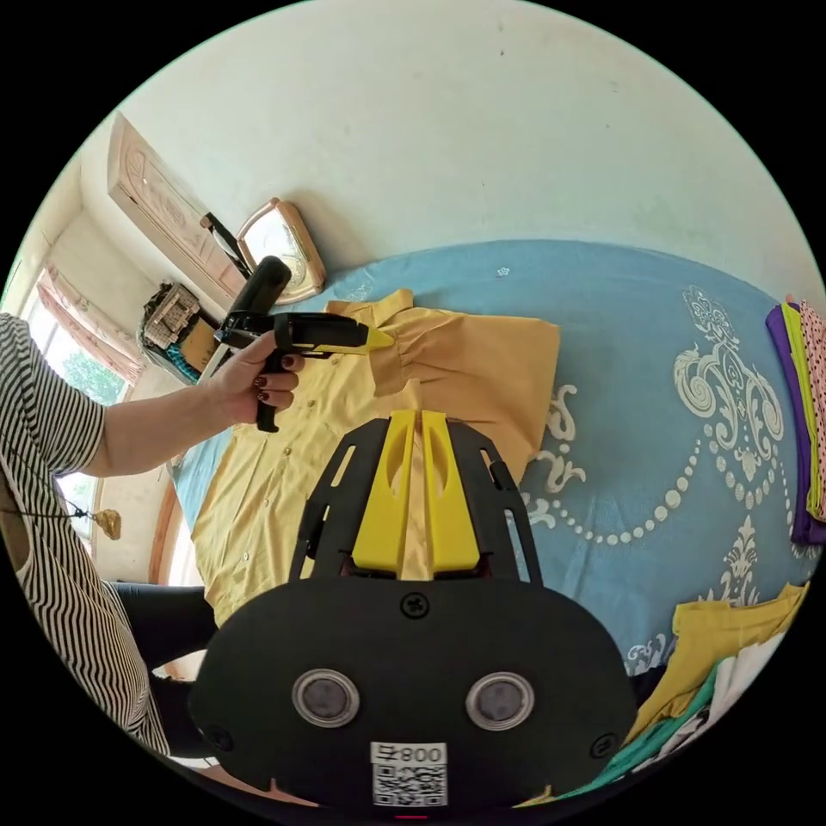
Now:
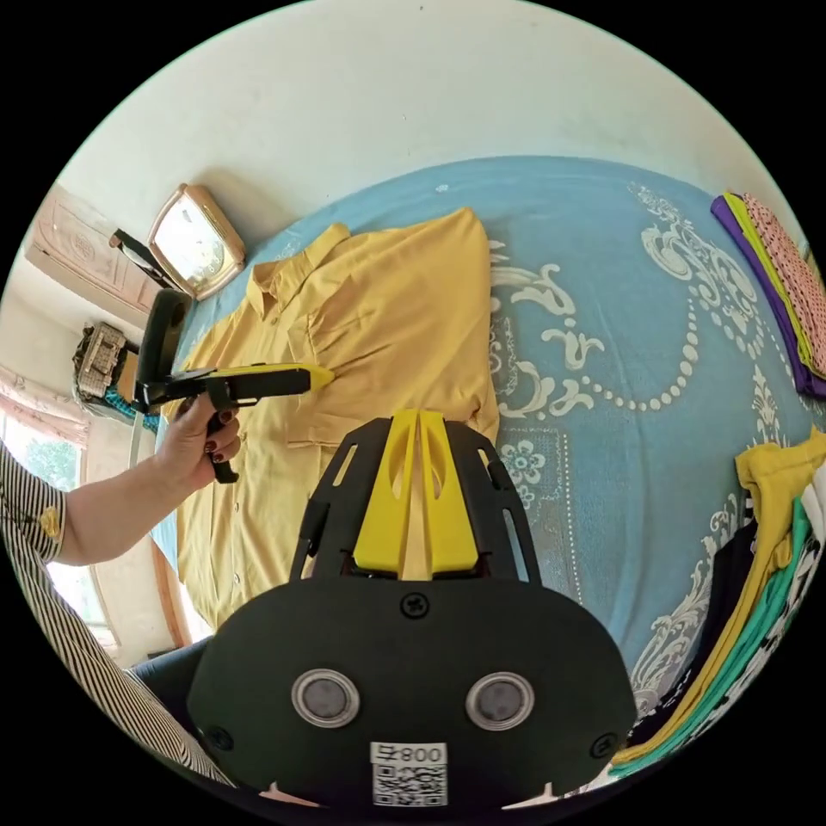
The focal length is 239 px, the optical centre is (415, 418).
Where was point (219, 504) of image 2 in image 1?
[253, 493]
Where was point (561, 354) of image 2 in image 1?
[545, 475]
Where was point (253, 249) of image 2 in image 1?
[332, 276]
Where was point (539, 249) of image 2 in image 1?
[566, 364]
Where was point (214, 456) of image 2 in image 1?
moved
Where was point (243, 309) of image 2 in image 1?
hidden
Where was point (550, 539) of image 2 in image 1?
hidden
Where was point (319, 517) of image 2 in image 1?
on the gripper
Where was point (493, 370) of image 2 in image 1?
hidden
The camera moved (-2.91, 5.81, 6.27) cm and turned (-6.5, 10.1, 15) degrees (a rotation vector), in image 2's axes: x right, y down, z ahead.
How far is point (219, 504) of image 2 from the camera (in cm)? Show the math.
In image 1: (253, 493)
Lens distortion: too large to triangulate
Depth: about 30.0 cm
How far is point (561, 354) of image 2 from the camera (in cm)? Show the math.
In image 1: (545, 475)
Lens distortion: too large to triangulate
Depth: about 18.7 cm
